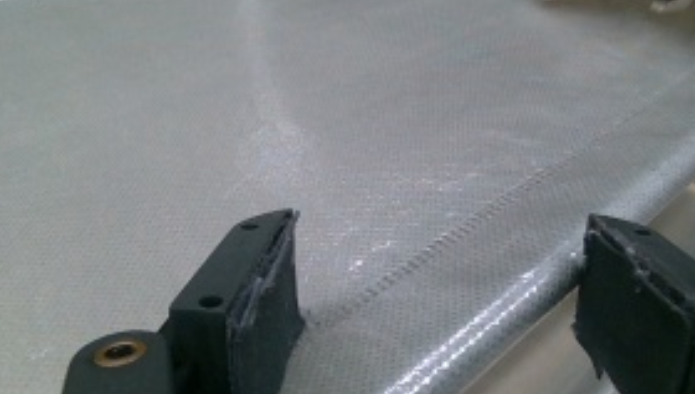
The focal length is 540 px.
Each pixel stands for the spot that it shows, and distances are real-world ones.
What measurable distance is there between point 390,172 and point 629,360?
0.109 metres

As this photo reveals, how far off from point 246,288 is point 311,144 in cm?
12.5

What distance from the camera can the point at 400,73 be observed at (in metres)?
0.231

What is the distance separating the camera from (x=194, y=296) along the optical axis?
0.073 meters

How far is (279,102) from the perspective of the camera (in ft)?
0.723

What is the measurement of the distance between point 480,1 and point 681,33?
0.098 metres

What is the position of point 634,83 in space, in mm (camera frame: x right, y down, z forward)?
(114, -46, 207)

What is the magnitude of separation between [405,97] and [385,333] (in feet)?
0.443

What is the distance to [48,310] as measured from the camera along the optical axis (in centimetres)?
14.6

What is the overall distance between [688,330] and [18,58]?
0.949 feet

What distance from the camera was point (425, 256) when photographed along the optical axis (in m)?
0.131

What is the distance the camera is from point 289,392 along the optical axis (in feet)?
0.294

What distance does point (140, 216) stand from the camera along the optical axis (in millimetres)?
179

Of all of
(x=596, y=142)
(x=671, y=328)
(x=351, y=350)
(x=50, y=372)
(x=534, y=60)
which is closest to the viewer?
(x=671, y=328)

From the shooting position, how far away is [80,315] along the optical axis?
0.142 metres

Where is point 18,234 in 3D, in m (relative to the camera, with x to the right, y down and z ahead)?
(-0.104, 0.012, 0.179)

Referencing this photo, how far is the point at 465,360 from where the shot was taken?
0.293ft

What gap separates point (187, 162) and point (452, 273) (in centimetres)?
11.6

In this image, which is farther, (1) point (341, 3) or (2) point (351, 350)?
(1) point (341, 3)

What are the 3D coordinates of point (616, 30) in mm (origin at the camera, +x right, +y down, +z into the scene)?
(126, -78, 245)

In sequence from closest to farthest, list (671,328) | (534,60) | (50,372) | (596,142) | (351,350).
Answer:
(671,328) < (351,350) < (50,372) < (596,142) < (534,60)

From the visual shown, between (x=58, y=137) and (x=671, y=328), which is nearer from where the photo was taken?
(x=671, y=328)

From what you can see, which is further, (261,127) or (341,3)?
(341,3)
